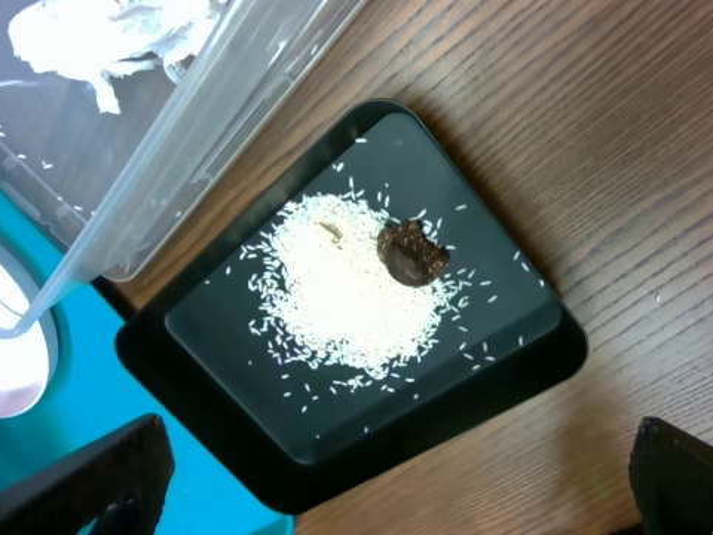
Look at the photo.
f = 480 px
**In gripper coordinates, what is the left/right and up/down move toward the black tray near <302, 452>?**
7.8 cm to the left / 22.5 cm down

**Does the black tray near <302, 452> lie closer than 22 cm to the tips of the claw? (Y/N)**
N

